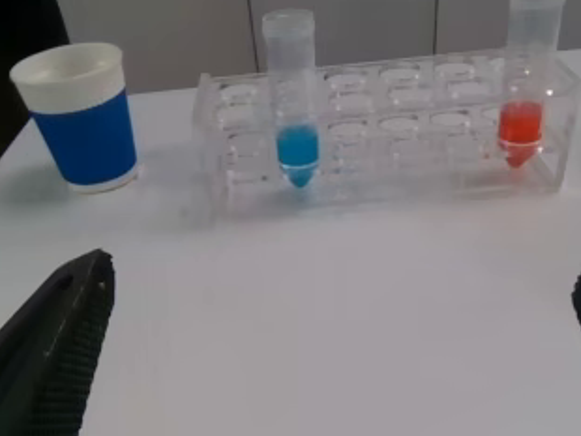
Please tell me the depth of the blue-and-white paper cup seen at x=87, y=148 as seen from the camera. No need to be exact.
Around 44 centimeters.
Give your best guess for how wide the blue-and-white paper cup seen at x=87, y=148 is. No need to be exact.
It's about 6 centimeters across.
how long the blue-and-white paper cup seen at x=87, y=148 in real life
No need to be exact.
11 centimeters or so.
